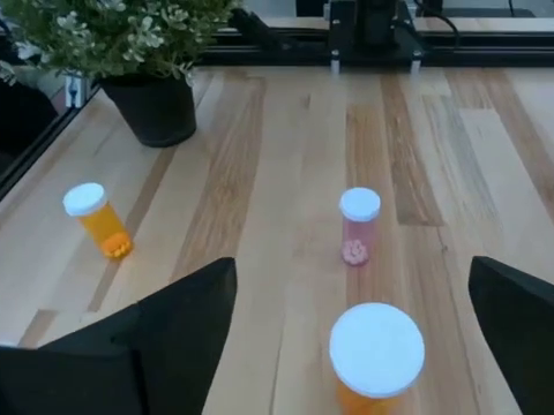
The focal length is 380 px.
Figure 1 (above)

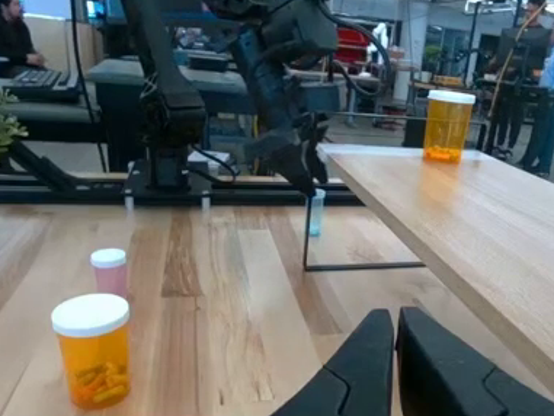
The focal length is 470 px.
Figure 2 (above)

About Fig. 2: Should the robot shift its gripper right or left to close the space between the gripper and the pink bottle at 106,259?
Left.

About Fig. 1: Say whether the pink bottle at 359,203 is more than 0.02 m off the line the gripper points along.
Yes.

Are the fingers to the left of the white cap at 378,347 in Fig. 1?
Yes.

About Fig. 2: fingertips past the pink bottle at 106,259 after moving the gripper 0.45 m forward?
Yes.

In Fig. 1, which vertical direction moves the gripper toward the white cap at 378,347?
Down.

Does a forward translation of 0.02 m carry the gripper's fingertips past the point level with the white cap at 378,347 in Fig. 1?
No.

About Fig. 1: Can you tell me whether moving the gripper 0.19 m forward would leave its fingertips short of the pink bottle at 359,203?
No.

